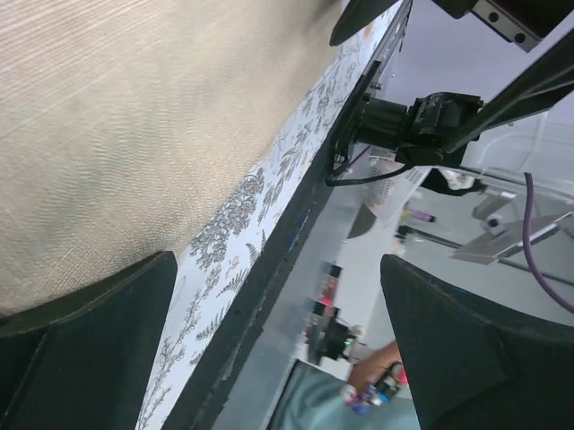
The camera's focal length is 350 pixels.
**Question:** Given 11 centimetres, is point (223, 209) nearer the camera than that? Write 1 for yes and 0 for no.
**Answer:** 0

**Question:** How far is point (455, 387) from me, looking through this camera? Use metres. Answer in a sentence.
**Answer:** Seen from the camera, point (455, 387) lies at a depth of 0.086 metres.

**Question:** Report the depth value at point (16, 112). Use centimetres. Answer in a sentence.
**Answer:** The camera sees point (16, 112) at a depth of 8.4 centimetres.

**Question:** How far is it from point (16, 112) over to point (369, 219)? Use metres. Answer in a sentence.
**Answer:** The 3D distance between point (16, 112) and point (369, 219) comes to 1.235 metres.

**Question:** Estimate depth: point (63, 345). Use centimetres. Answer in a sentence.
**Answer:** The estimated depth of point (63, 345) from the camera is 7.3 centimetres.

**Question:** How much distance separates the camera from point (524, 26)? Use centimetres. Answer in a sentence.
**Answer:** The distance from the camera to point (524, 26) is 20.2 centimetres.

